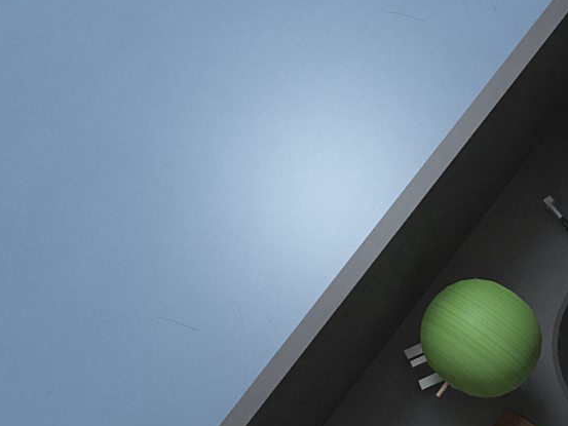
[INFO] the bolt at pixel [559, 216] depth from viewpoint (centimetres): 74.9
[INFO] the spot at [259, 9] → the bolt at pixel [559, 216] length (centimetres): 27.9
[INFO] depth reading for the spot at [502, 165] (centimetres): 71.9
[INFO] the spot at [449, 424] depth (from camera) (centimetres): 72.3
[INFO] distance to the spot at [509, 422] minus distance to the spot at [313, 336] (centimetres): 9.7
[INFO] the spot at [541, 378] distance from viewpoint (centimetres): 72.3
